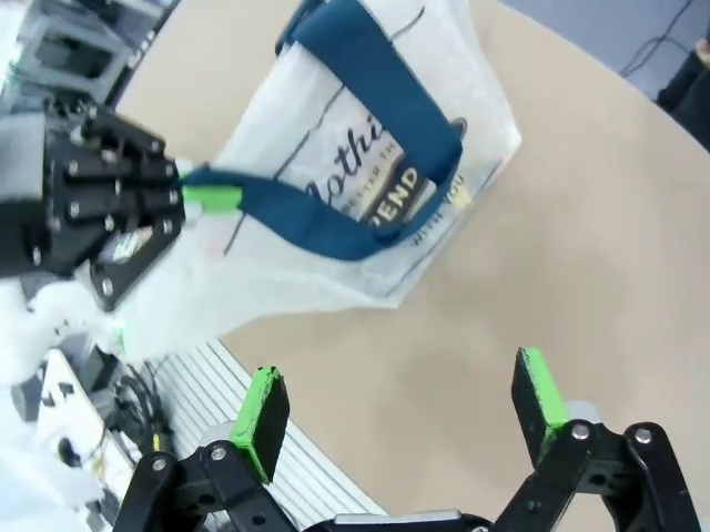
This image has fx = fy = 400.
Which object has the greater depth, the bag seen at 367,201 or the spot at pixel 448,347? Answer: spot at pixel 448,347
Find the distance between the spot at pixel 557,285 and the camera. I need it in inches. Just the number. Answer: 15.8
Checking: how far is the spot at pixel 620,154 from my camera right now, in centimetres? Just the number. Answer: 36.6
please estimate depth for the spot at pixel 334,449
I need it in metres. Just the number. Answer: 0.479
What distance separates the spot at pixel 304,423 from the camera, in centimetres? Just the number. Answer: 49.4
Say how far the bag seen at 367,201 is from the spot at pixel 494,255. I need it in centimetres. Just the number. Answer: 19.5
